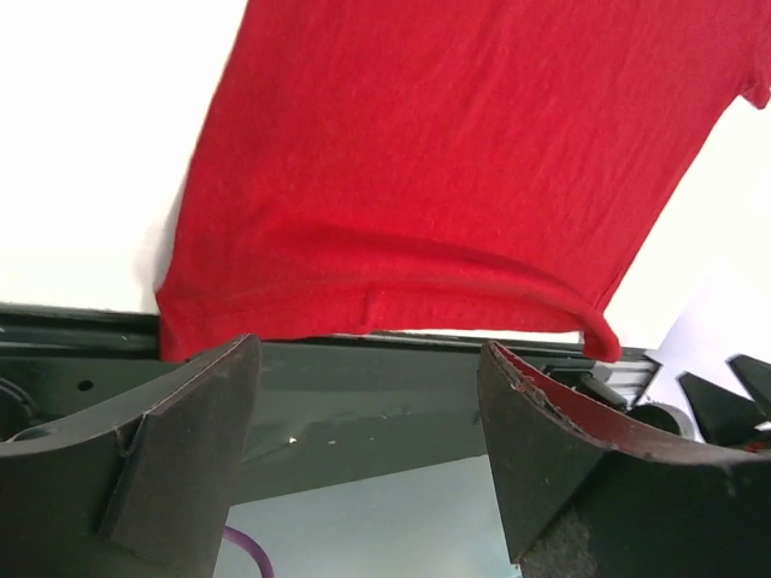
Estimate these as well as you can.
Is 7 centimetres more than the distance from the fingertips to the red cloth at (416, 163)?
no
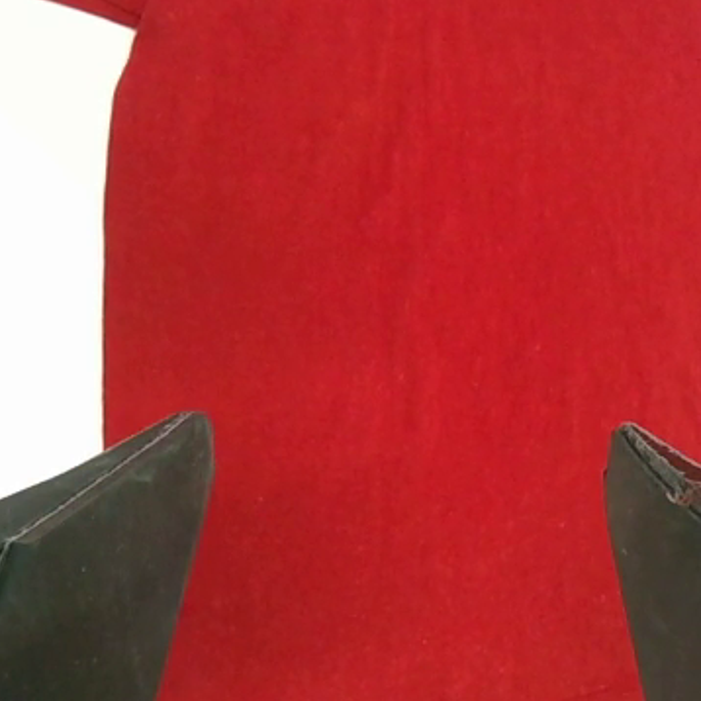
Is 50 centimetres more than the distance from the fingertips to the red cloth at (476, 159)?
yes
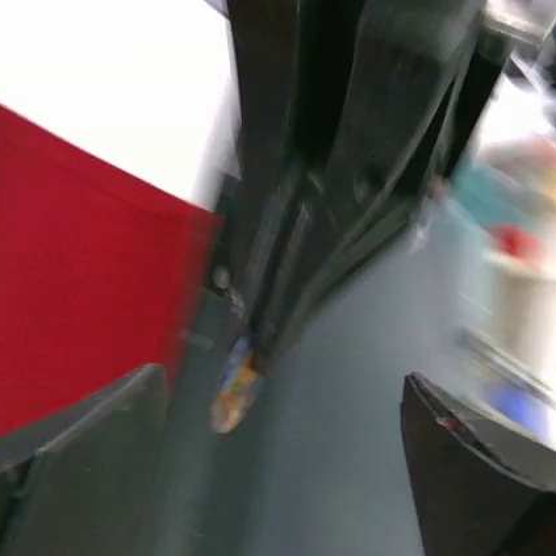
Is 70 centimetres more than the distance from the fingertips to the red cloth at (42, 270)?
yes
